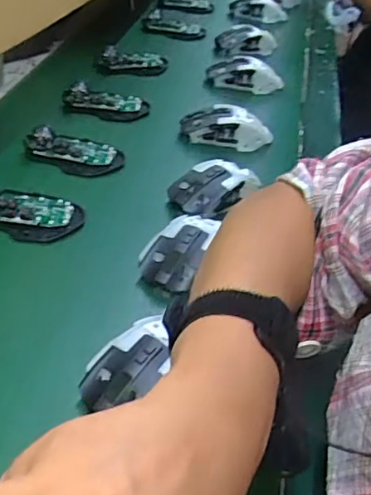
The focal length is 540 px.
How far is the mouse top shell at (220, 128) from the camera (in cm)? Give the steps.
Edges: (180, 121), (273, 137)
Actual size ≈ 12.0 cm
Size in the image = √((273 - 180)² + (137 - 121)²) = 94 px
Depth = focal length × actual size / size in the image = 540 × 12.0 / 94 = 68.9 cm
